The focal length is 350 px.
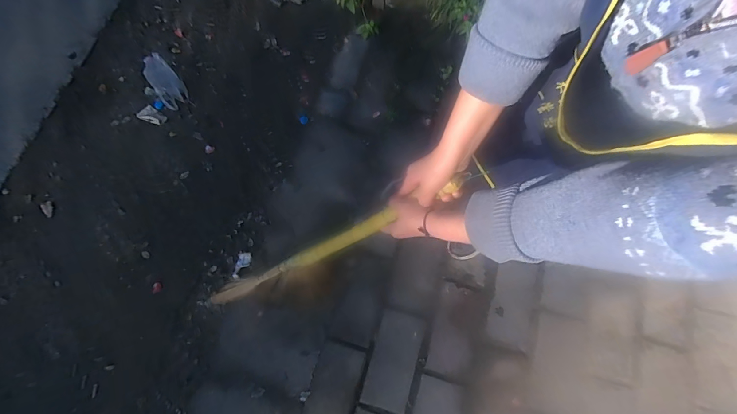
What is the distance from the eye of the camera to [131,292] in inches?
46.51

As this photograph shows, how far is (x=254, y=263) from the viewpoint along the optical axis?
1.188 metres

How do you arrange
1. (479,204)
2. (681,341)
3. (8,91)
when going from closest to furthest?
(479,204)
(681,341)
(8,91)

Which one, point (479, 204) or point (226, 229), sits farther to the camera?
point (226, 229)

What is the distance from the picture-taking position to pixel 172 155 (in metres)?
1.324

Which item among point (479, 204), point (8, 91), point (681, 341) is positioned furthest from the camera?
point (8, 91)

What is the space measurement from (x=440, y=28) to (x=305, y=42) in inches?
22.42

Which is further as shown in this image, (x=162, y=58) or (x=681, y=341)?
(x=162, y=58)

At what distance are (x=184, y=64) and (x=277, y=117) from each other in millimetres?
473

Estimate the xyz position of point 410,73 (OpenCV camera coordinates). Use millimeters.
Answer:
(173, -550, 1426)

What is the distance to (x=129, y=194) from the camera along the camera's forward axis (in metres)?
1.277

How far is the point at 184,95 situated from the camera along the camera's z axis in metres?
1.379

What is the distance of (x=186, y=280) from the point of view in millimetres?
1189

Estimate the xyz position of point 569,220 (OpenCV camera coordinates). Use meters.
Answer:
(0.200, 0.013, 0.345)

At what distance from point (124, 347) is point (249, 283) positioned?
53.6cm

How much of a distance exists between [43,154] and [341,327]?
1295 millimetres

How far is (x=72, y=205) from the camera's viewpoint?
1269mm

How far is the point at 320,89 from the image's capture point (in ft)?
4.694

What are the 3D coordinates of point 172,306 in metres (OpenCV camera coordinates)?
(-0.656, 0.334, 1.159)

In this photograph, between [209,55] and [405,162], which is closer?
[405,162]

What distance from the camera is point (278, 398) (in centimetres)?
107.3

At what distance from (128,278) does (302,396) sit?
2.364 feet

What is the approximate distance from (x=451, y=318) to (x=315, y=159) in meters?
0.748
